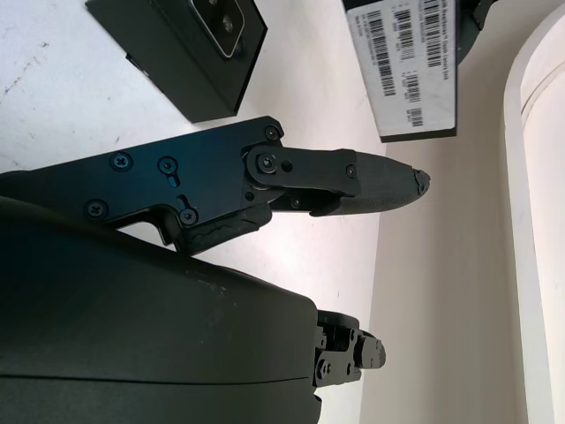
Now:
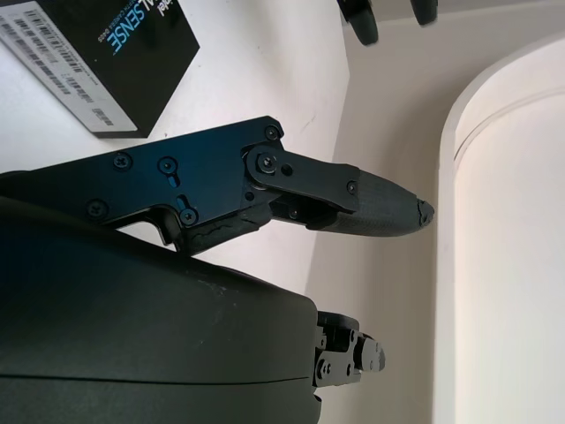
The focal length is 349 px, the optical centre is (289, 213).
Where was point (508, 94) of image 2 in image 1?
out of view
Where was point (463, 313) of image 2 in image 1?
[544, 278]
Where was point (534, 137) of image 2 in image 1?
out of view
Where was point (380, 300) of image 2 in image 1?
[450, 272]
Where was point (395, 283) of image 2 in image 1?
[465, 252]
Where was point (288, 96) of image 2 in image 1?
[342, 71]
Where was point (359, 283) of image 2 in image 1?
[426, 255]
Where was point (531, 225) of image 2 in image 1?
out of view
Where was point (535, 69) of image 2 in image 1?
out of view
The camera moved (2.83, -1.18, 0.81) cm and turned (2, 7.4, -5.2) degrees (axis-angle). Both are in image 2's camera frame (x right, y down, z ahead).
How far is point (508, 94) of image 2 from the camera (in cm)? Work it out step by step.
Match in image 1: out of view, so can't triangulate
Depth ≈ 73.4 cm
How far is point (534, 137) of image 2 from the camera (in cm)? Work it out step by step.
Match in image 1: out of view, so can't triangulate
Depth ≈ 70.9 cm
